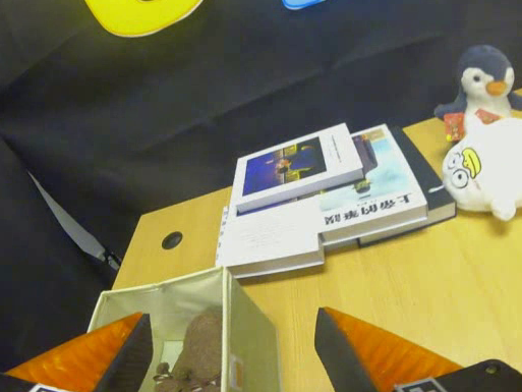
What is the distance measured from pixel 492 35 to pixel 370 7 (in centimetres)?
34.4

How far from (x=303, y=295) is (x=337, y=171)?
0.229m

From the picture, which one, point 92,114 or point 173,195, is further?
point 173,195

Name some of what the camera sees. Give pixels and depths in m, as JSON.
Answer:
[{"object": "pale green fabric storage box", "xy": [253, 380], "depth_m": 0.299}, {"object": "round white plush", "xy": [503, 167], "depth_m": 0.386}]

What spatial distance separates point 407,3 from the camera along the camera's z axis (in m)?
0.586

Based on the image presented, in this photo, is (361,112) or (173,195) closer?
(361,112)

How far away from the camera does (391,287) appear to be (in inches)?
16.94

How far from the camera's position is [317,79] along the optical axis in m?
0.737

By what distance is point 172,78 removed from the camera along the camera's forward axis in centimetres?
73.5

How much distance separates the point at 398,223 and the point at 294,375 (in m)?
0.283

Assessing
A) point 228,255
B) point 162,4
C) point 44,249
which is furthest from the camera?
point 44,249

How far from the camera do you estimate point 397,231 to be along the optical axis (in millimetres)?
483

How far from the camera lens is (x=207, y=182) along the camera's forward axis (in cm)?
92.3

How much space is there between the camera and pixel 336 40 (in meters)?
0.670

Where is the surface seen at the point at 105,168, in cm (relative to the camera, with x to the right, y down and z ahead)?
(-45.2, -9.1, 89.6)

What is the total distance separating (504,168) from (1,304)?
1.183 meters

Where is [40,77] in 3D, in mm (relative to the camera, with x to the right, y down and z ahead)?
(-587, -370, 705)

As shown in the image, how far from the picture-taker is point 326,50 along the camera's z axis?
2.255ft
